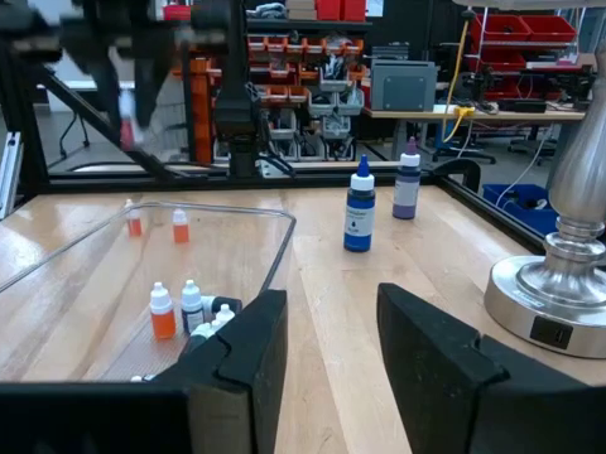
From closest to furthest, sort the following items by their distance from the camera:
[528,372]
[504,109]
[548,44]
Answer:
[528,372]
[504,109]
[548,44]

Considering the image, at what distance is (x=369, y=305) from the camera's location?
15.88 inches

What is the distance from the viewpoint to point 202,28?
337mm

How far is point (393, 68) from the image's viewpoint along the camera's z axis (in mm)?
2163

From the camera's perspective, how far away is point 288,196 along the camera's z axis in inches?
27.60

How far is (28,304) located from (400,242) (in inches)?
16.77

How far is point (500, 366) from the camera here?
0.063 meters

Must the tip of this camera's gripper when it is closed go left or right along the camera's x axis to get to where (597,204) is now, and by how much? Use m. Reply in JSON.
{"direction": "right", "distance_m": 0.227}

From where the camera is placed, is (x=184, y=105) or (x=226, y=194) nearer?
(x=226, y=194)

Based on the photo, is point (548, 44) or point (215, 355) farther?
point (548, 44)

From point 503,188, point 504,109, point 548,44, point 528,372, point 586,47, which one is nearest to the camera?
point 528,372

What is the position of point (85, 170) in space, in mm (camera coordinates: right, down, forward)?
(-415, -107, 765)

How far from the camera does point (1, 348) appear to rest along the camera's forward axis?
1.079ft

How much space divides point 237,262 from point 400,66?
1.995m

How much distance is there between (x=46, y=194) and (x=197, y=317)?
0.496m

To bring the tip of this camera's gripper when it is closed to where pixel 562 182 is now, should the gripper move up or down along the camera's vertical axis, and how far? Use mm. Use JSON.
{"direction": "up", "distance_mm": 56}

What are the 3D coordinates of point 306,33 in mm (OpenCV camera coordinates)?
(15, -1030, 2167)

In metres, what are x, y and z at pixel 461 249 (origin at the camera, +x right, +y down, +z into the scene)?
(0.202, 0.028, 0.525)

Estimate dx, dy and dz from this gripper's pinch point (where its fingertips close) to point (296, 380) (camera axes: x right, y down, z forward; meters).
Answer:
(-0.014, 0.097, 0.199)

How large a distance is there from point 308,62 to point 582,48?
13.431 feet

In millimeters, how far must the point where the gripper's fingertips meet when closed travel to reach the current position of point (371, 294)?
321

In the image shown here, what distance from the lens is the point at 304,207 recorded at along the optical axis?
0.650m

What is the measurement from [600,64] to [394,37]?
420.8 cm

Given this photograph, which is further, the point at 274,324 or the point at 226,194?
the point at 226,194

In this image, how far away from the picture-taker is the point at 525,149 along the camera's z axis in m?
4.082

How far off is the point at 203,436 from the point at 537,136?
491.2 cm

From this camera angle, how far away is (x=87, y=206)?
634 millimetres
